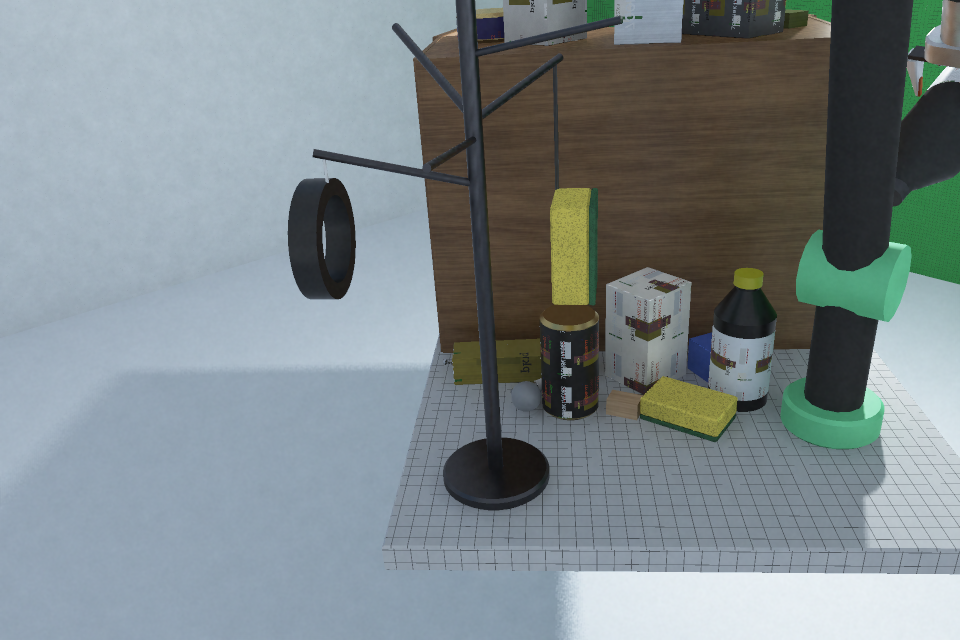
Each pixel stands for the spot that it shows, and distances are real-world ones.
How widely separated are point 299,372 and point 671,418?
90.75 inches

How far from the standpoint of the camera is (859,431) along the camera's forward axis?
80.1cm

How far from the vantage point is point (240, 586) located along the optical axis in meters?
1.99

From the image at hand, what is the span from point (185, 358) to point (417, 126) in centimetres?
202.8

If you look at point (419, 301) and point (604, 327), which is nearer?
point (604, 327)

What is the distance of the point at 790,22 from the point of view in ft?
3.05

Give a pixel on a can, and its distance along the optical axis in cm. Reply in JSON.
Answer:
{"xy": [569, 361], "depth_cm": 85.7}

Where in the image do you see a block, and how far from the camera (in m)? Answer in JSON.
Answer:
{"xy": [623, 404], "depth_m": 0.886}

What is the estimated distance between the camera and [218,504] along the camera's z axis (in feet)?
7.52

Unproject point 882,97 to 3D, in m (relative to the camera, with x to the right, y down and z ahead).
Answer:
(0.329, -0.182, 0.637)

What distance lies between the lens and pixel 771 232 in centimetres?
94.5

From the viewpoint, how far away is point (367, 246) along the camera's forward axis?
13.733ft

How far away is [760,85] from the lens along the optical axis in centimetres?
87.1

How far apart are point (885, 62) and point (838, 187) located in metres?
0.12

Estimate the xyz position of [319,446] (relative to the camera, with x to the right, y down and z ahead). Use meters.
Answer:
(-0.521, 0.410, 2.528)

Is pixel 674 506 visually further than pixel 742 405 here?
No

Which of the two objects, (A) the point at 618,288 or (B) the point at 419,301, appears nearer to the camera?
(A) the point at 618,288

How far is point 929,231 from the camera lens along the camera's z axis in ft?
10.95

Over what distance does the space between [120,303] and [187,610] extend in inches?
85.54
